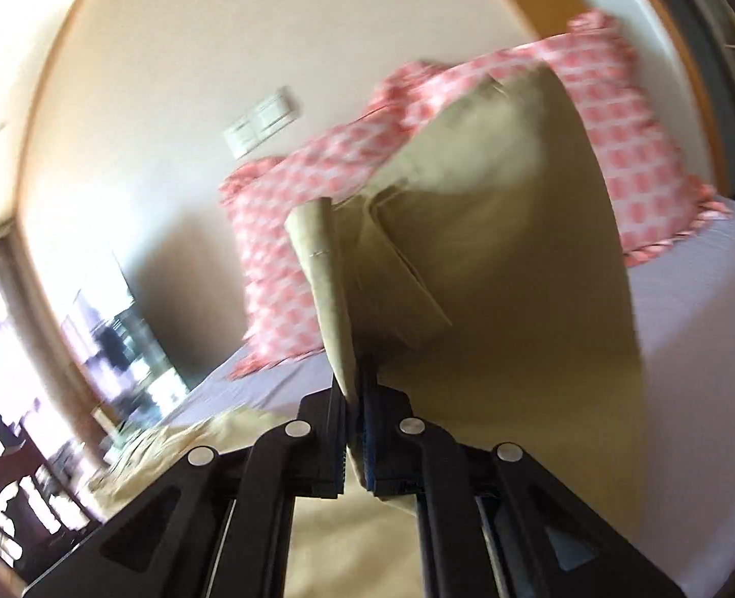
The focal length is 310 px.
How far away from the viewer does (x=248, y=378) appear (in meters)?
0.576

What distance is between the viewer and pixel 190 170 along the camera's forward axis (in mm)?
715

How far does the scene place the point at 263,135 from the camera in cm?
61.8

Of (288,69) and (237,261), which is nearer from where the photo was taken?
(288,69)

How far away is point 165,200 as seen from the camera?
78.5 centimetres

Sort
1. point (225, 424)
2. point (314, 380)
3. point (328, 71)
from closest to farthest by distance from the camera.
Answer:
point (225, 424) → point (314, 380) → point (328, 71)

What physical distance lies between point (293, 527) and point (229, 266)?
742 millimetres

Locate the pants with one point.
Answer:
(497,272)

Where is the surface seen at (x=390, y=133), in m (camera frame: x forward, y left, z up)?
(0.497, -0.043, 0.288)

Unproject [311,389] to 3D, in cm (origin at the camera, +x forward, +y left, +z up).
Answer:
(43.8, 8.1, -13.2)

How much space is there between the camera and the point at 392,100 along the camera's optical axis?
1.585 feet

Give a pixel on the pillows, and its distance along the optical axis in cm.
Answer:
(282, 200), 58.2 cm

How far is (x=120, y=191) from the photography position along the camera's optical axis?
0.830 m

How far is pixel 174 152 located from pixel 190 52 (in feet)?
0.983

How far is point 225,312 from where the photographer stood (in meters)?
0.903

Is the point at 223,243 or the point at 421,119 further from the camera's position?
the point at 223,243

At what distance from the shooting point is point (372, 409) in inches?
3.41

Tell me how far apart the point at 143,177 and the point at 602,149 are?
45.60 inches

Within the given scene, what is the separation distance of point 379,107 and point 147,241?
892mm
